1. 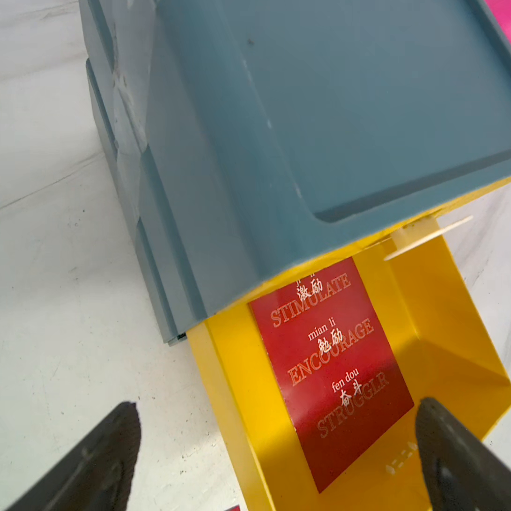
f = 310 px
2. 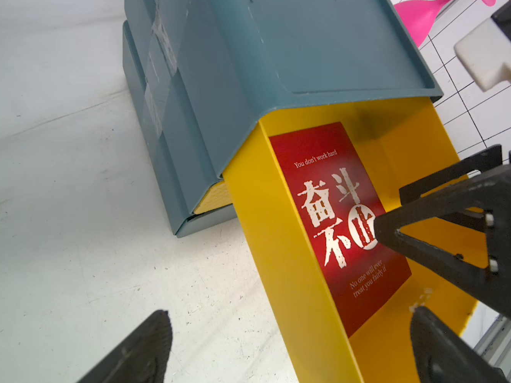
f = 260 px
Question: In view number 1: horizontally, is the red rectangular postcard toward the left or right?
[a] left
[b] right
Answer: b

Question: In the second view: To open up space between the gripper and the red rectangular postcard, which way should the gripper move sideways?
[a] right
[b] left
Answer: b

